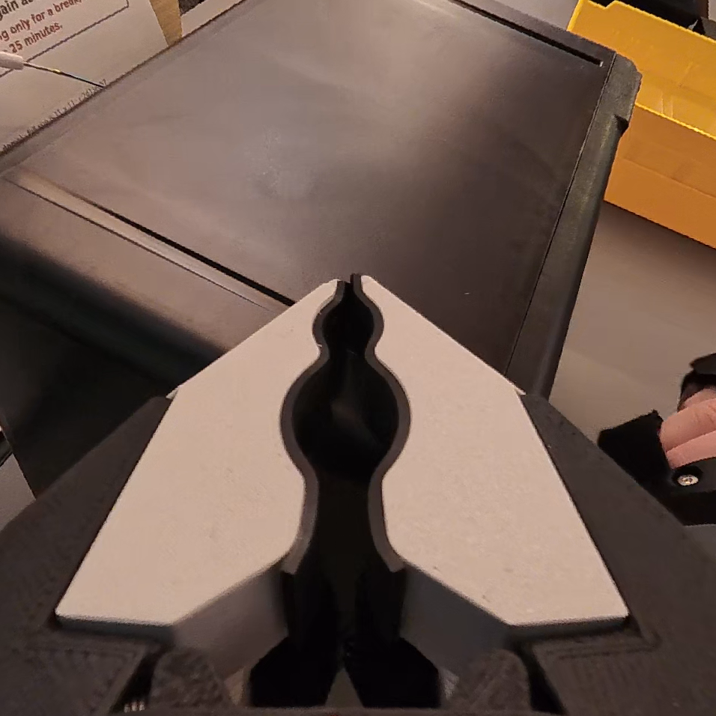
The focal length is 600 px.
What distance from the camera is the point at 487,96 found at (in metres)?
0.23

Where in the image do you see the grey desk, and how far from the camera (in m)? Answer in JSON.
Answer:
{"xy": [639, 343], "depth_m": 0.489}

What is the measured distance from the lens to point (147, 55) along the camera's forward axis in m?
0.31

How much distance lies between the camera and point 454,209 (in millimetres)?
187

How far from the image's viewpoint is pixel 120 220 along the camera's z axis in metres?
0.15

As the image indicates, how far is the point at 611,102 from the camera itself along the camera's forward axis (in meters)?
0.25

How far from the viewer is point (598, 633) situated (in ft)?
0.21

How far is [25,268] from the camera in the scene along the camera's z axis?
5.67 inches
